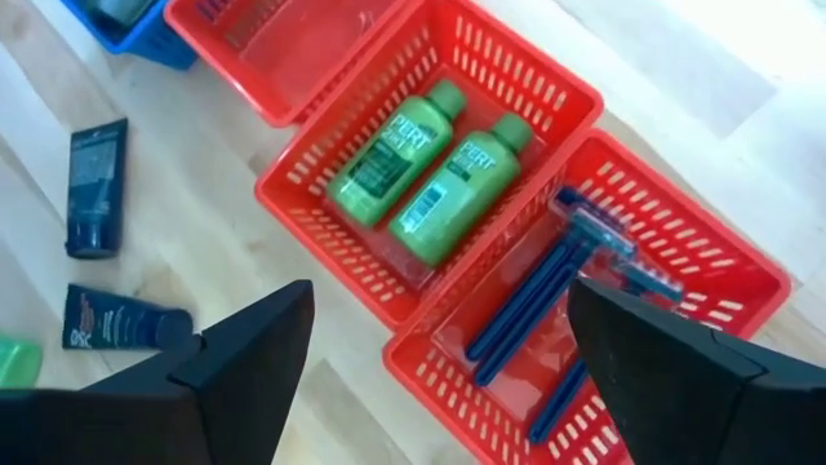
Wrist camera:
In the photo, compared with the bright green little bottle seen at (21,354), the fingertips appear higher.
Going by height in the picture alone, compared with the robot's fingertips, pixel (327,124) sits higher.
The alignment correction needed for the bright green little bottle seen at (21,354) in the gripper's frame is 278mm left and 122mm down.
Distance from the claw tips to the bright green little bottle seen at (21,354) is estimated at 335mm.
